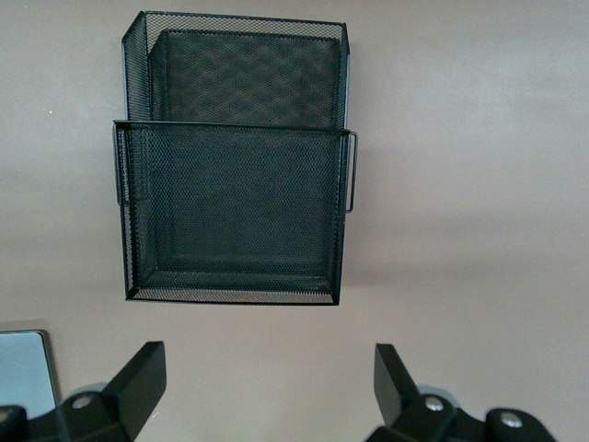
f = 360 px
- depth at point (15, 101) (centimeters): 50.0
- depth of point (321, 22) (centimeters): 47.7
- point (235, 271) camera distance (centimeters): 53.3
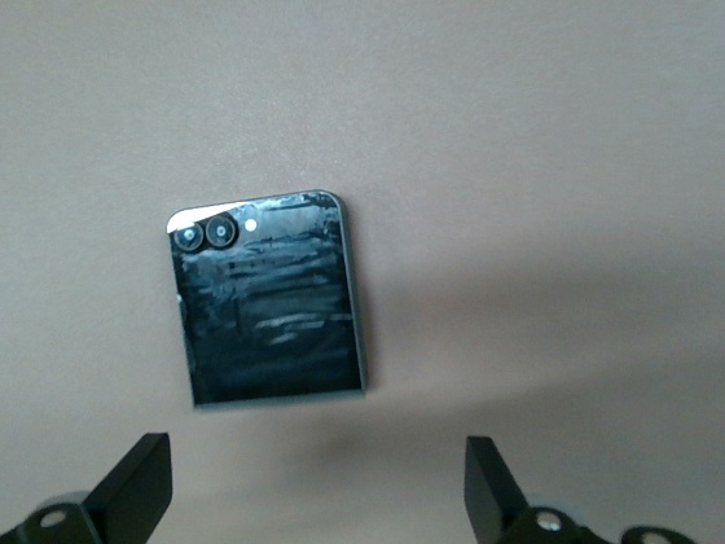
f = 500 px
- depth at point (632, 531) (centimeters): 10.2
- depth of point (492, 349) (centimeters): 21.4
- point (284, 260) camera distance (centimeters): 20.7
